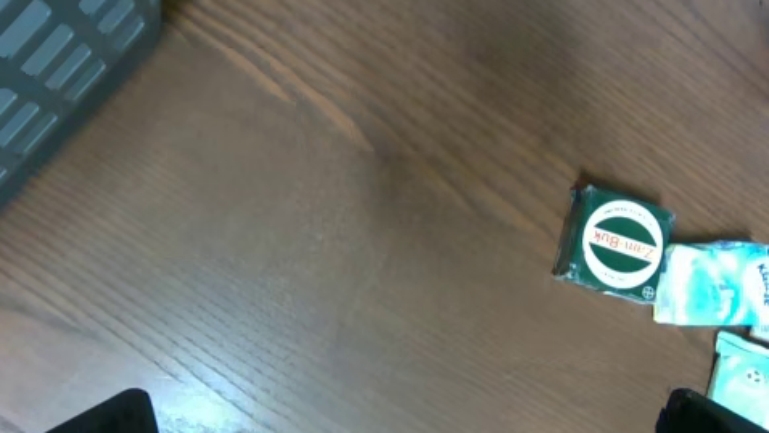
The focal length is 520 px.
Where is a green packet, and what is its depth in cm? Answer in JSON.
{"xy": [615, 235], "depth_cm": 33.1}
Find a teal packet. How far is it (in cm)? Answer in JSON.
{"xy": [715, 290], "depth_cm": 33.2}
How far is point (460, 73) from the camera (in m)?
0.351
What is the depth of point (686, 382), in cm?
35.8
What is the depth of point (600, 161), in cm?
36.2
